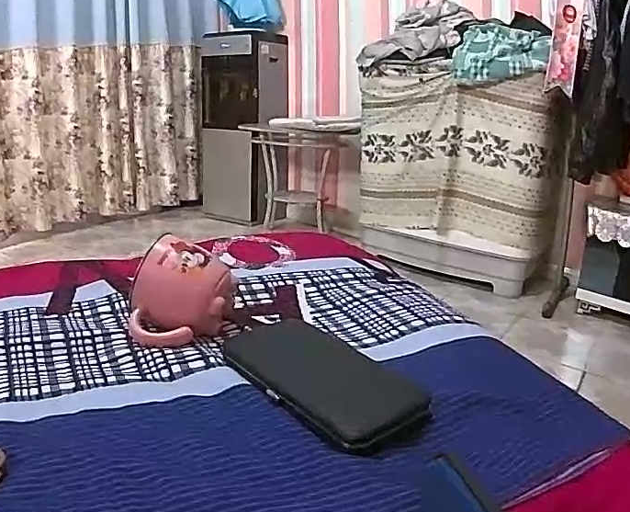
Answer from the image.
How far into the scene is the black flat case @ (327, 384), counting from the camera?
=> 37.6 centimeters
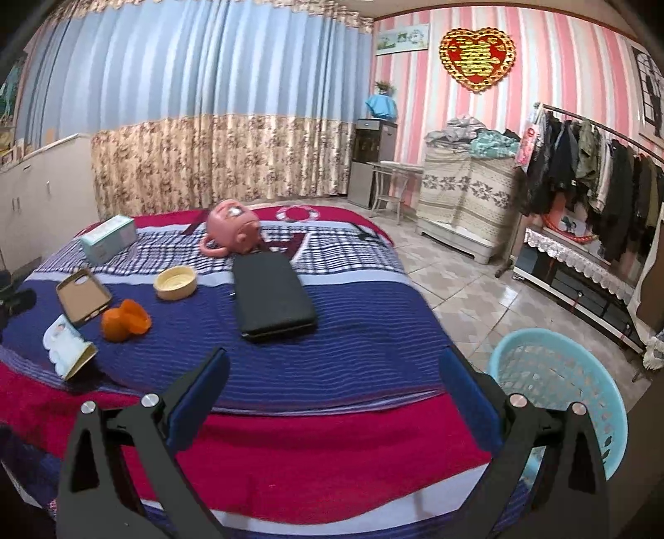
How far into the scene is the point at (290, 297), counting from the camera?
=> 27.1 centimeters
